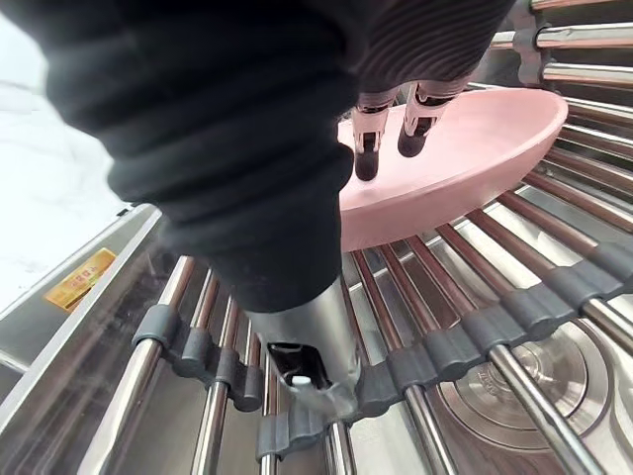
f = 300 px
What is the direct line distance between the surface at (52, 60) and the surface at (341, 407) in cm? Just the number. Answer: 9
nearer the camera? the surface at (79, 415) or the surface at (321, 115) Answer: surface at (321, 115)
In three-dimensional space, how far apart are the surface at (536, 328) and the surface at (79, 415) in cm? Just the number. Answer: 18
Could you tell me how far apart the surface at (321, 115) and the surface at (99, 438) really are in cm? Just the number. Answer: 8
